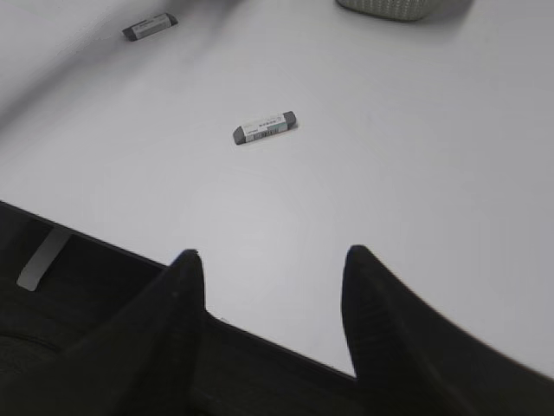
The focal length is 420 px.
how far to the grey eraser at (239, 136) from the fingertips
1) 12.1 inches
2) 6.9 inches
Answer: 1
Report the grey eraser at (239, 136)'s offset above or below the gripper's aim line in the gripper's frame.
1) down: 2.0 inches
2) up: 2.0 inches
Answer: 1
